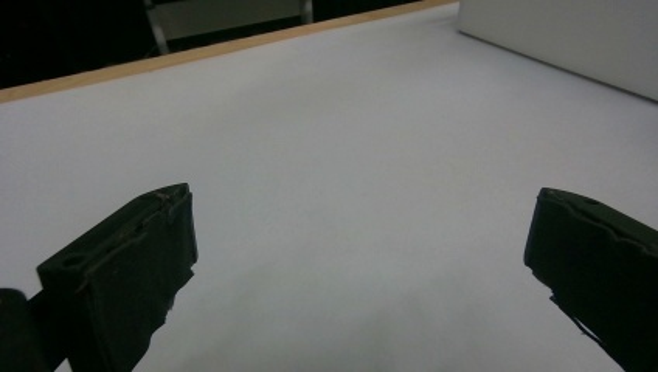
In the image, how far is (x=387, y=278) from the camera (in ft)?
0.567

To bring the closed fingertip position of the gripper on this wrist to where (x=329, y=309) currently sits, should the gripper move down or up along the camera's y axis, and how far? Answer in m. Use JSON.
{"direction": "down", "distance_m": 0.051}

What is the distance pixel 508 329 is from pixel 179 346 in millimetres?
148

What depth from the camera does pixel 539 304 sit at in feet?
0.529

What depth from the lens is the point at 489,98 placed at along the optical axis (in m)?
0.313

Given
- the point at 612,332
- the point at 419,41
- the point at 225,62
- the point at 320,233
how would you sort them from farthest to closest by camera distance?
the point at 419,41 → the point at 225,62 → the point at 320,233 → the point at 612,332

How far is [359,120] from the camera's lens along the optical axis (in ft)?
0.941

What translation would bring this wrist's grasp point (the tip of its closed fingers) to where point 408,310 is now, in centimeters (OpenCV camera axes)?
(2.8, 5.2, 4.6)

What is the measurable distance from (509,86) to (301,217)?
0.854 feet

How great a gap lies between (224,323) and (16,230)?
148 mm

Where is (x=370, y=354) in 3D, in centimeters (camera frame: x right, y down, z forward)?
(1.8, 7.3, 14.5)

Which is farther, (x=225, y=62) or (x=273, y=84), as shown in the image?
(x=225, y=62)

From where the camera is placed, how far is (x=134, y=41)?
1850 mm

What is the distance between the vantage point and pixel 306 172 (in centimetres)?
23.5

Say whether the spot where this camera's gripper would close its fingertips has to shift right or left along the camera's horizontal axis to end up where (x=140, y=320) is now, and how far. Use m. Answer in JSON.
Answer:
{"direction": "left", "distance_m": 0.047}

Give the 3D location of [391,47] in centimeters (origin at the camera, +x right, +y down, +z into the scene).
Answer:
(7.6, -17.0, 41.1)

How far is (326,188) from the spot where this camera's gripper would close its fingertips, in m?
0.111

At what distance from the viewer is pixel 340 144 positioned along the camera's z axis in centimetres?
26.0

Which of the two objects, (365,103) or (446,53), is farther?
(446,53)

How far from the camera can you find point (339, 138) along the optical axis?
266mm

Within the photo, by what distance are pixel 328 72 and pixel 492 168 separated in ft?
0.661

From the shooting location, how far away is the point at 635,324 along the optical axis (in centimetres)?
6.3

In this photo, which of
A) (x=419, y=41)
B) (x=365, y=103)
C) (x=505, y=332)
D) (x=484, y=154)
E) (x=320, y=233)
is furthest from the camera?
(x=419, y=41)

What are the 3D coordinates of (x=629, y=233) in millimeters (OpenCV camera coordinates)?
(57, 9, 64)

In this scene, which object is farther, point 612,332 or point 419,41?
point 419,41

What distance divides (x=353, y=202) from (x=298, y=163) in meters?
0.054

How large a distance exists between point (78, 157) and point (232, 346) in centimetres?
20.1
